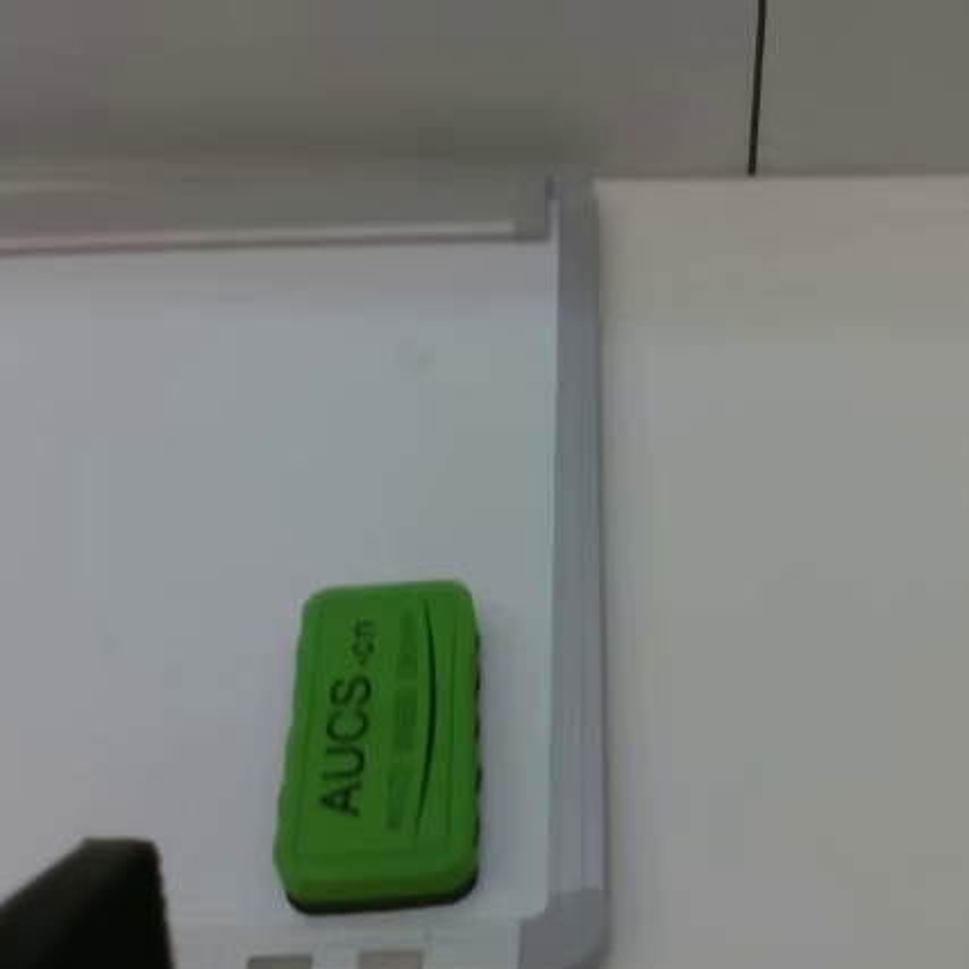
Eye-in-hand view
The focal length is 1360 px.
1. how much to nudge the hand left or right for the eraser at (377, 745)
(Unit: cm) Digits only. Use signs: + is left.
7.0
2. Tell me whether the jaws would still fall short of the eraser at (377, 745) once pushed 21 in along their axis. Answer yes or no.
No
